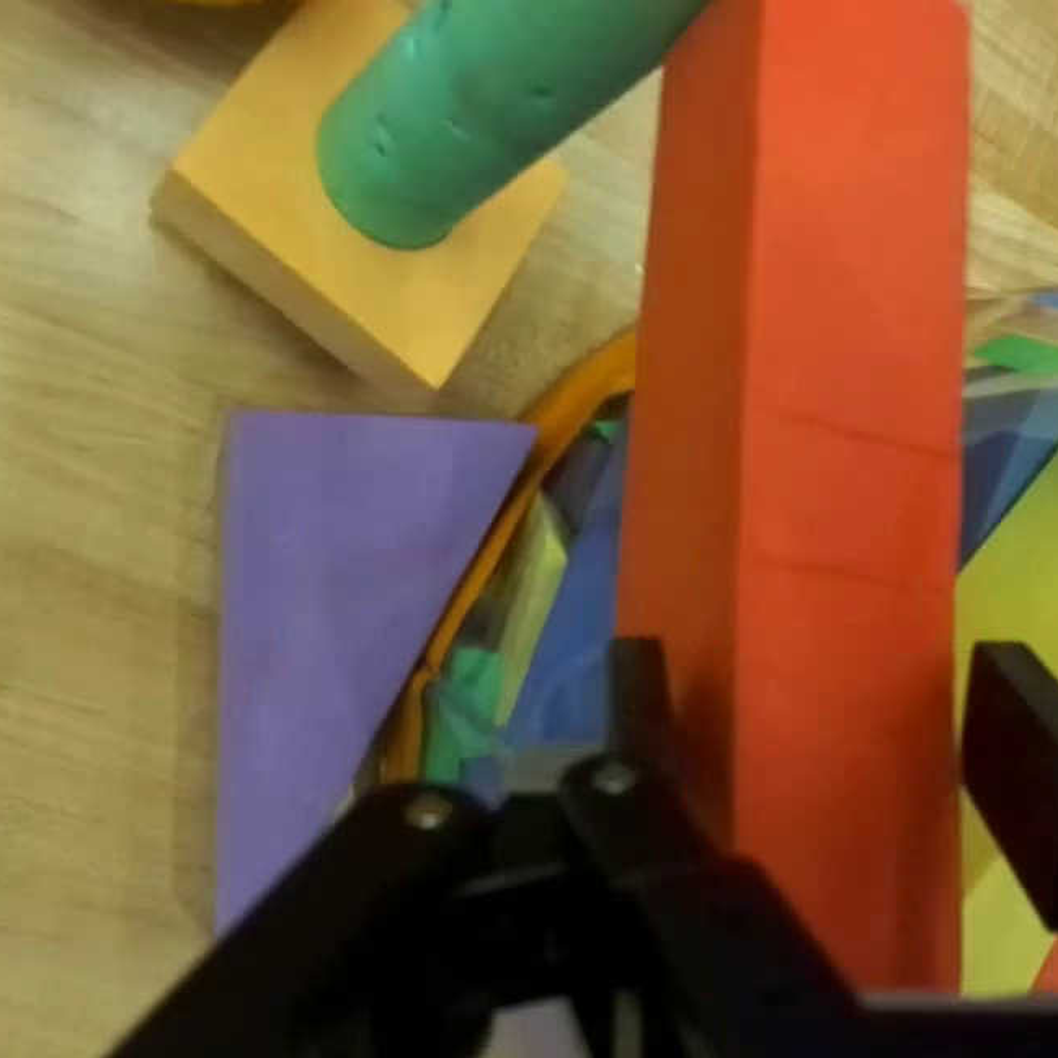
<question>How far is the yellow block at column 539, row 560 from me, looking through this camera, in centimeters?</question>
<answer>Approx. 27.5 cm</answer>
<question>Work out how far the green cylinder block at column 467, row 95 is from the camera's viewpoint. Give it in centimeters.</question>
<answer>Approx. 22.6 cm</answer>
